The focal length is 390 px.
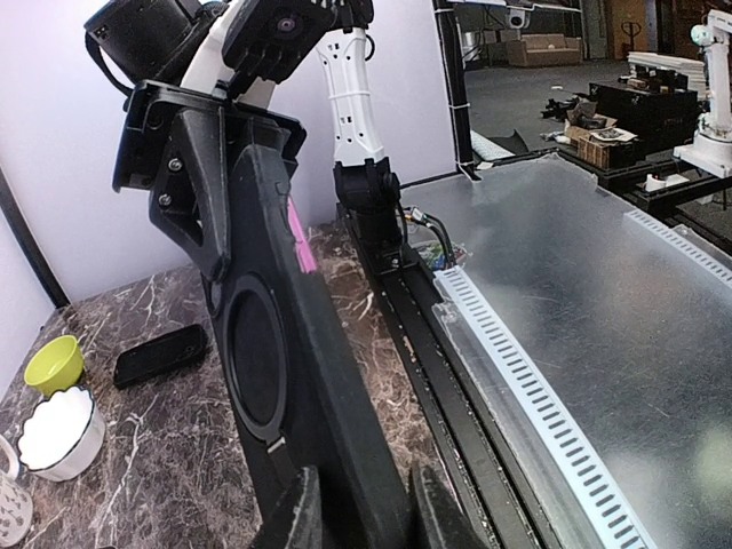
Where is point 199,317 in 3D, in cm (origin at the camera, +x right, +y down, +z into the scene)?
(-24.5, 6.5, 57.7)

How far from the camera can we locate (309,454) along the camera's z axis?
3.77 inches

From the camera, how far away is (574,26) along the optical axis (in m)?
5.041

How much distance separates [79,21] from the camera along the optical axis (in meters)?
0.510

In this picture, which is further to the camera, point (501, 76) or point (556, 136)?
point (501, 76)

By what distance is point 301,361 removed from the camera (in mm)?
99

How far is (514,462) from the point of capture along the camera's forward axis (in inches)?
11.49

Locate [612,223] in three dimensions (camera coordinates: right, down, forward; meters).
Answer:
(0.422, -0.086, 0.551)

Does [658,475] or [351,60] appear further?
[351,60]

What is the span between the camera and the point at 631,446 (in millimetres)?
265

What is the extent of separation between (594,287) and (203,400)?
0.508 metres

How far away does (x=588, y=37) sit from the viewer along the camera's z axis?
504.7 centimetres

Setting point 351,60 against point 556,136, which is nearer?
point 351,60

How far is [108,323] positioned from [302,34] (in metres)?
0.675

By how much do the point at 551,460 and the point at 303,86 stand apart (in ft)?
2.287

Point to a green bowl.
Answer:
(52, 365)

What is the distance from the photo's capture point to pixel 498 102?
4389 mm

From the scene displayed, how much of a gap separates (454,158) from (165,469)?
779 mm
